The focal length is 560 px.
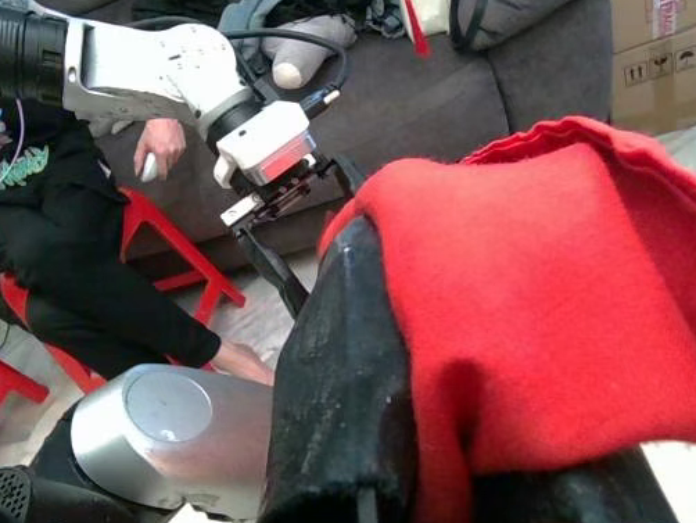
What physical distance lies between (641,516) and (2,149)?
1161mm

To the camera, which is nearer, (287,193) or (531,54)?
(287,193)

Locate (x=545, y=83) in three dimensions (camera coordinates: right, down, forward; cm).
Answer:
(35.9, -32.3, 102.0)

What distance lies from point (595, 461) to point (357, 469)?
0.031 meters

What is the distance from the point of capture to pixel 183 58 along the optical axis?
370 millimetres

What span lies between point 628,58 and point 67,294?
115.4 centimetres

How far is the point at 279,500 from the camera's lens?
6.9 cm

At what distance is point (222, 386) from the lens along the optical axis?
368mm

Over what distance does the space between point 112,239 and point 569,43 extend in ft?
2.874

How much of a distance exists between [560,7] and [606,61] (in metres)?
0.136

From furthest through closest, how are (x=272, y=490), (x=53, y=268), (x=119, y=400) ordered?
1. (x=53, y=268)
2. (x=119, y=400)
3. (x=272, y=490)

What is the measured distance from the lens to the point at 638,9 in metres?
1.089

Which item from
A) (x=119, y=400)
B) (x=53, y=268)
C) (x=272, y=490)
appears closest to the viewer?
(x=272, y=490)

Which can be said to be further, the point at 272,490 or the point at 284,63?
the point at 284,63

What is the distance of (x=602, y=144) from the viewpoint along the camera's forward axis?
6.7 cm

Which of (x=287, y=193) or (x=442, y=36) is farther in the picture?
(x=442, y=36)

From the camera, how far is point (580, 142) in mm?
69

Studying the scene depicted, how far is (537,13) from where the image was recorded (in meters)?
0.926

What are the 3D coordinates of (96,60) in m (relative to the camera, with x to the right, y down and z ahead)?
(-0.163, -0.130, 0.364)

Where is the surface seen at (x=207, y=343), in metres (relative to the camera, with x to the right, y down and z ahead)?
(-0.251, 0.145, 1.005)

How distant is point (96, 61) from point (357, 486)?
37.4 centimetres

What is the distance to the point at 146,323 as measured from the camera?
96.0 cm

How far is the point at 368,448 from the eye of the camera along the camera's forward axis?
0.068 meters
